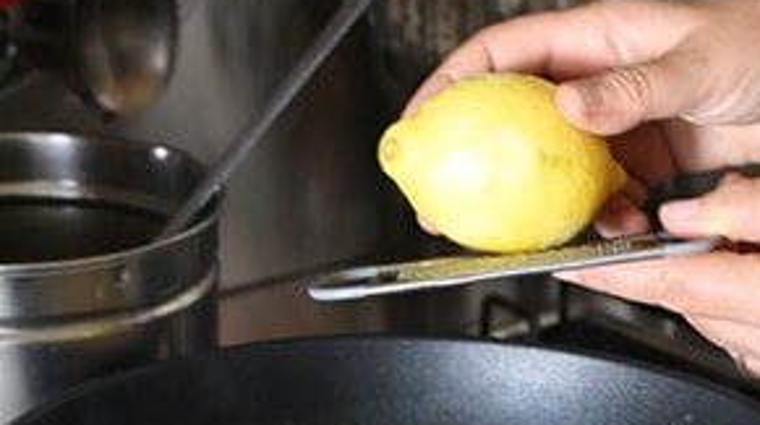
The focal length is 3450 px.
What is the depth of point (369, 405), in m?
1.50
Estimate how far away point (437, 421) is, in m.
1.50
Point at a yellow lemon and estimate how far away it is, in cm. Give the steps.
Position in the image: (500, 165)
Opposite edges: (380, 139), (617, 189)
Apparent size = sqrt((617 - 380)^2 + (189 - 139)^2) = 242 px
Physical size ≈ 10.1 cm
Distance from the camera = focal length * physical size / apparent size = 3450 * 10.1 / 242 = 144.0 cm
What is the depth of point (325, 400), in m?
1.50
